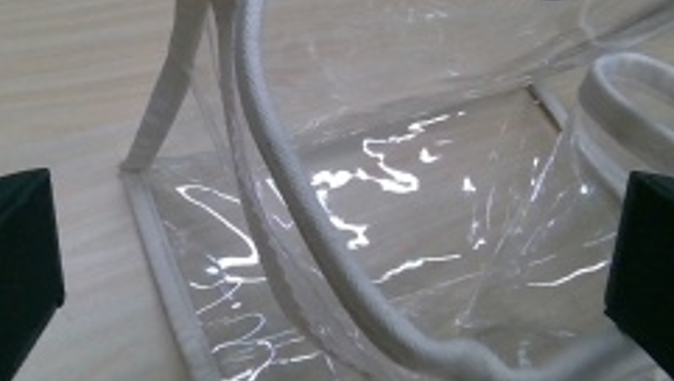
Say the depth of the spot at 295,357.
approximately 256 millimeters
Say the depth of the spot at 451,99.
approximately 354 millimeters
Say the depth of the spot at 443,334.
approximately 277 millimeters
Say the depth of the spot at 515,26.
approximately 404 millimeters
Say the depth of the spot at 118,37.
approximately 315 millimeters
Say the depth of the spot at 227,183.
approximately 288 millimeters
